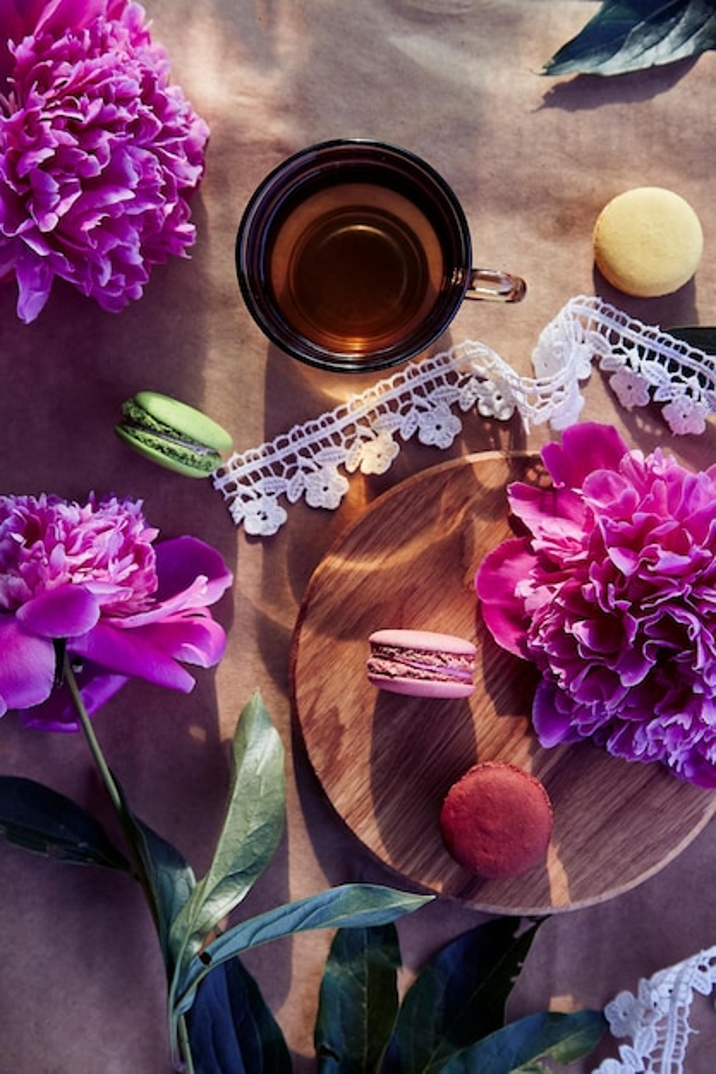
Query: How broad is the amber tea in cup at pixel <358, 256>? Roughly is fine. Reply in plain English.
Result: Side to side, the width of the amber tea in cup at pixel <358, 256> is about 0.09 meters.
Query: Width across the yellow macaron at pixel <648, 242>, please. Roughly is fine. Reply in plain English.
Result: To fit around the yellow macaron at pixel <648, 242>, the fingers should spread 0.04 meters.
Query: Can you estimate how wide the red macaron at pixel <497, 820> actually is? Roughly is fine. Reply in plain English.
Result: Edge to edge, the red macaron at pixel <497, 820> spans 0.04 meters.
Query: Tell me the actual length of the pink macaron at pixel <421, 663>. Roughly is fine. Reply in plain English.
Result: The length of the pink macaron at pixel <421, 663> is about 0.04 meters.
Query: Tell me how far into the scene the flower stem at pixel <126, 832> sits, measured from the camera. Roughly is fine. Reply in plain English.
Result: The distance between the lens and the flower stem at pixel <126, 832> is 0.67 meters.
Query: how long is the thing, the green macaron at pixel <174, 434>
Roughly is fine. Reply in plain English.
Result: The longest measurement of the green macaron at pixel <174, 434> is around 0.04 meters.
